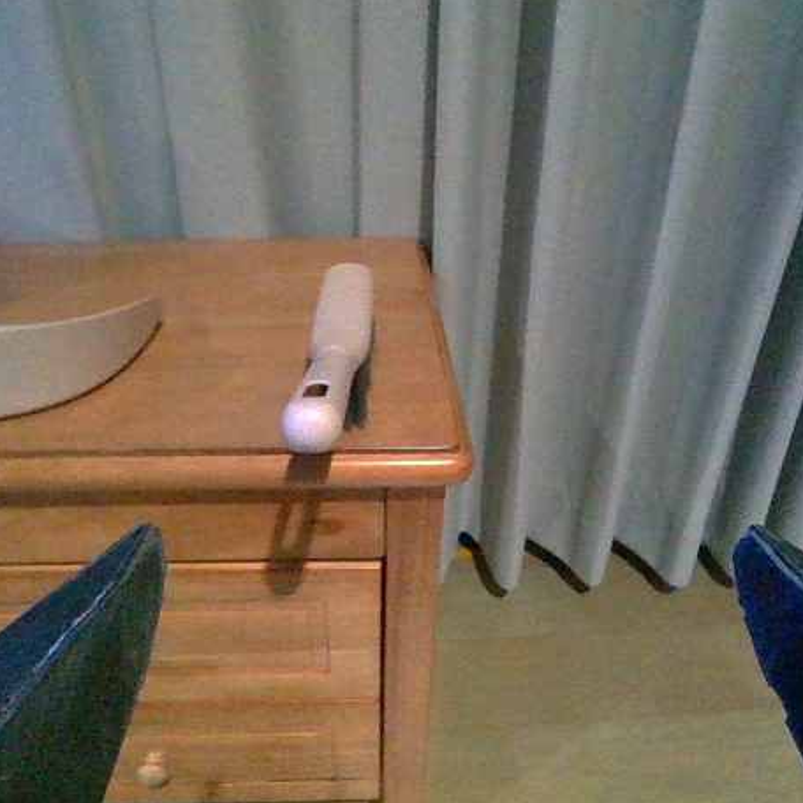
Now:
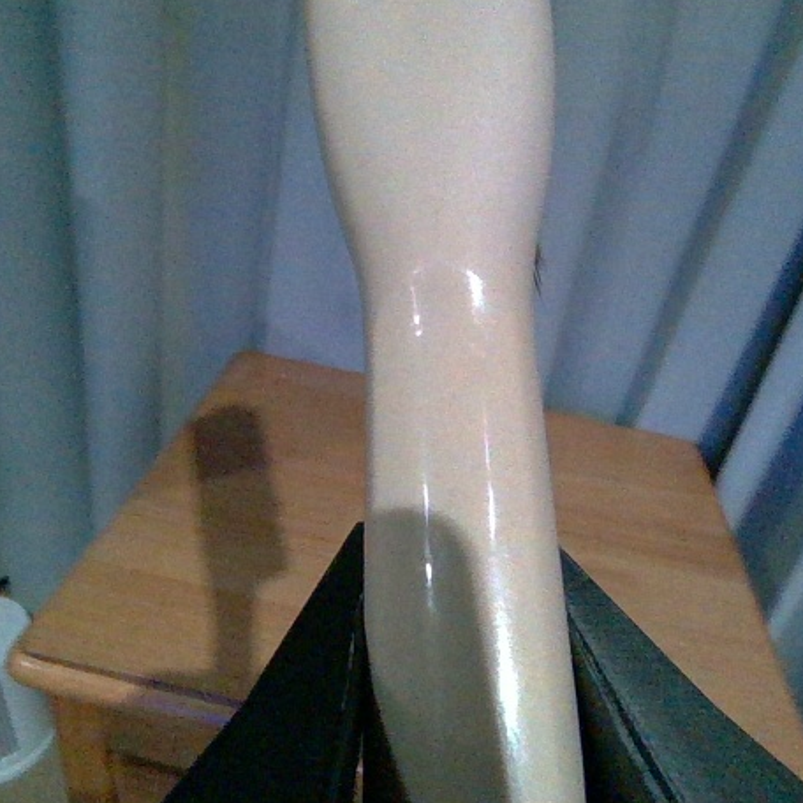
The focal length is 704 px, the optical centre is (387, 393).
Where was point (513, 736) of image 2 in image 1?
moved
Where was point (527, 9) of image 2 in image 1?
moved
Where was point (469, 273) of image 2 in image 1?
moved
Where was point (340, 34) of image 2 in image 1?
moved
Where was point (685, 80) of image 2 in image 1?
out of view
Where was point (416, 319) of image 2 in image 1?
moved
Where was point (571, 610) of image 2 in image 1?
on the gripper
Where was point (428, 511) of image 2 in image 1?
moved
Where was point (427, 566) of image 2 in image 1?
moved
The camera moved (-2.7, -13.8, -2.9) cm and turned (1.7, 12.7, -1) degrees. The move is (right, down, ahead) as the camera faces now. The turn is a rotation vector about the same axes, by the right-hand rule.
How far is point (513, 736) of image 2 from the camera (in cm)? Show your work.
Match in image 1: it moved, so can't triangulate
Depth by eye ≈ 6.8 cm
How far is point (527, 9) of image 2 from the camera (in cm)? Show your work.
Match in image 1: it moved, so can't triangulate
Depth by eye ≈ 9.9 cm
